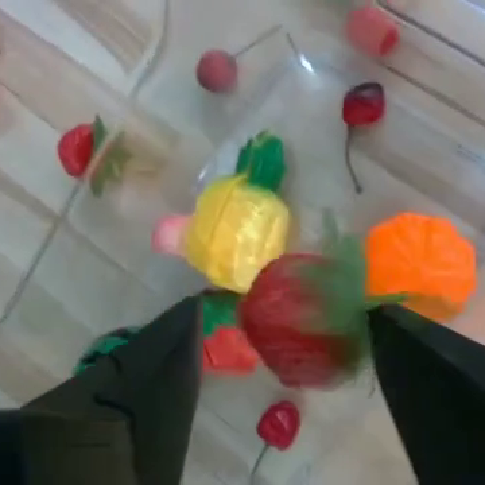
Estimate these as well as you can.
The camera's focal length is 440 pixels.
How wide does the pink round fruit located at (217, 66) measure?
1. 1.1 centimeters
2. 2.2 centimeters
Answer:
2
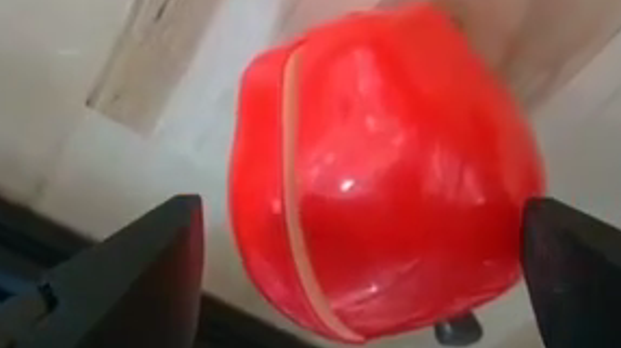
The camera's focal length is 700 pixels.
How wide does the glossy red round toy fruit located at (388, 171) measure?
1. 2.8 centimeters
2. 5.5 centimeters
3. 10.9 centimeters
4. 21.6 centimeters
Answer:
2
